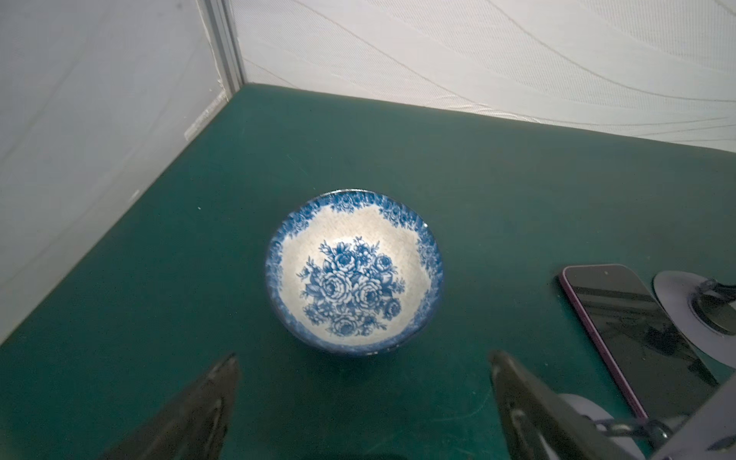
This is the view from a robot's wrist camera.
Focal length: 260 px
[request] What is the depth gap between the gripper fingertips and the phone, along the approach direction only, in metres? Answer in JSON.
[reply] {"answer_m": 0.055}
[request] Aligning with the phone. Lateral correction? Vertical correction, in metres? Answer in JSON. Positive means left and up.
[reply] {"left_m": -0.219, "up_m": -0.094}
[request] Find the left/right offset of the blue-and-white bowl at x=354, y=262 relative to the tips of the gripper. [metres] Answer in JSON. Count left as positive.
[reply] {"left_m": 0.008}
[request] Checking: how far is the blue-and-white bowl from my camera right now, in metres? Answer in JSON.
[reply] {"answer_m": 0.219}
